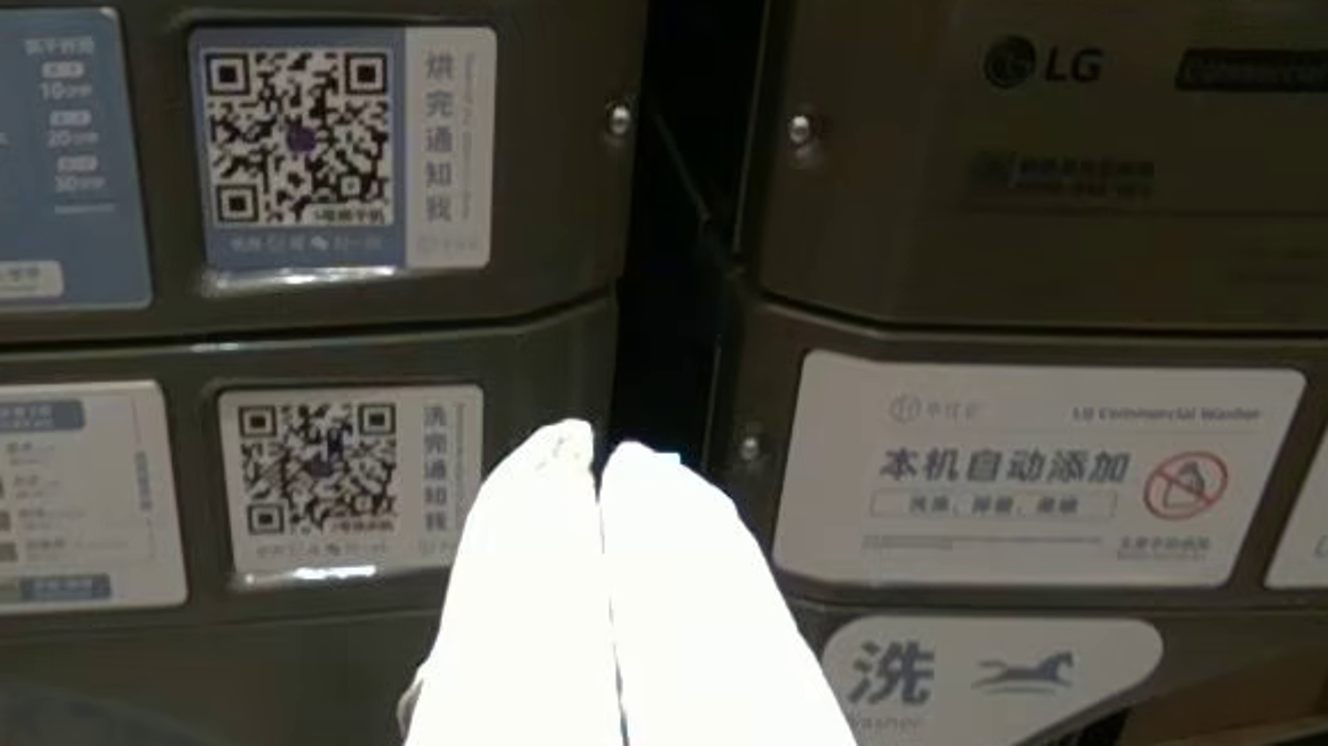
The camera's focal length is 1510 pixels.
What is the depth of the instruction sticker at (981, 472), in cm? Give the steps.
Physical size ≈ 19.1 cm
Opposite edges: (789, 466), (1263, 483)
Size in the image = √((1263 − 789)² + (483 − 466)²) = 474 px
Depth = focal length × physical size / size in the image = 1510 × 19.1 / 474 = 60.8 cm
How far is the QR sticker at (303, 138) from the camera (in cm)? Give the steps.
Physical size ≈ 6.3 cm
Opposite edges: (207, 138), (394, 138)
Size in the image = 394 − 207 = 187 px
Depth = focal length × physical size / size in the image = 1510 × 6.3 / 187 = 50.9 cm
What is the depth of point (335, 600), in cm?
63.2
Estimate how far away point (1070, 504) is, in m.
0.607
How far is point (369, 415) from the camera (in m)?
0.576
